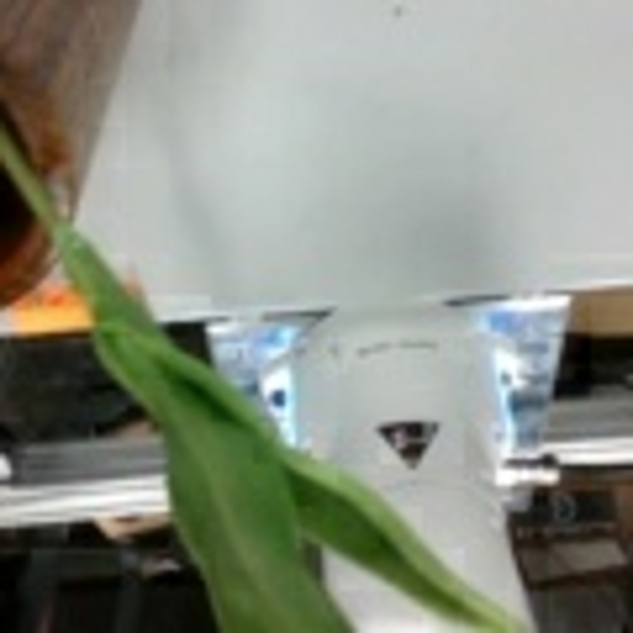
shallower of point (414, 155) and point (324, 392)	Point (414, 155).
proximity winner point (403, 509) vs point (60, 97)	Point (60, 97).
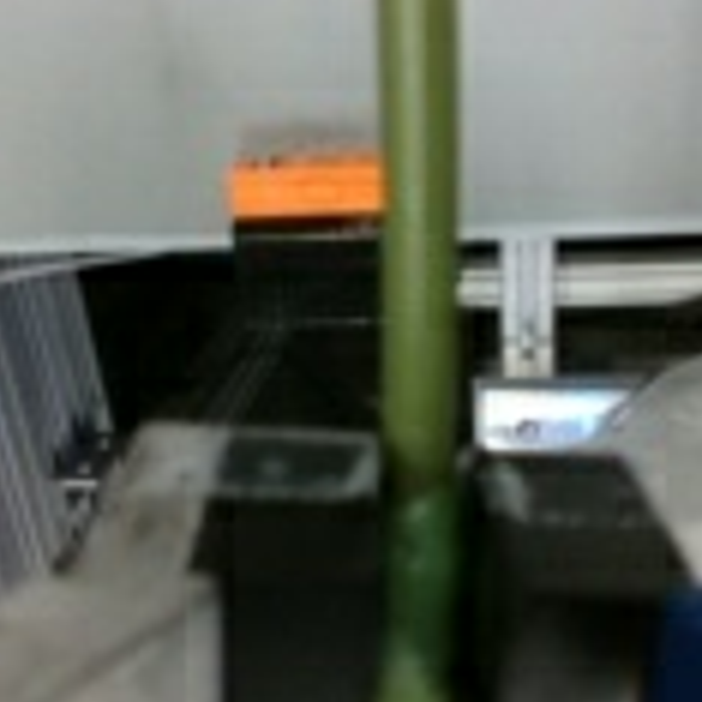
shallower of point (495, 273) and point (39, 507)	Point (39, 507).
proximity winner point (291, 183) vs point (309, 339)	Point (291, 183).
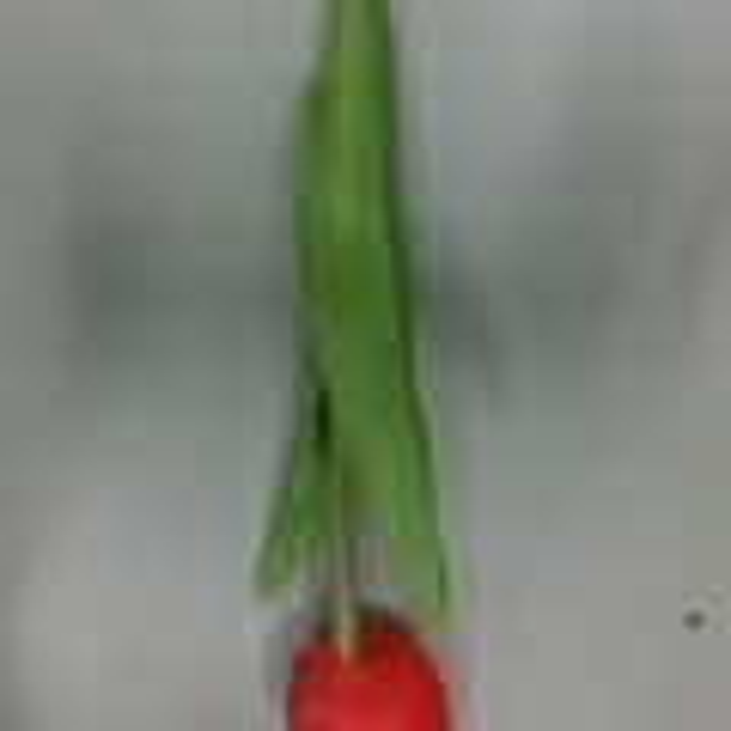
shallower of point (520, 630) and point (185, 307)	Point (185, 307).
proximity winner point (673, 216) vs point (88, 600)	Point (673, 216).
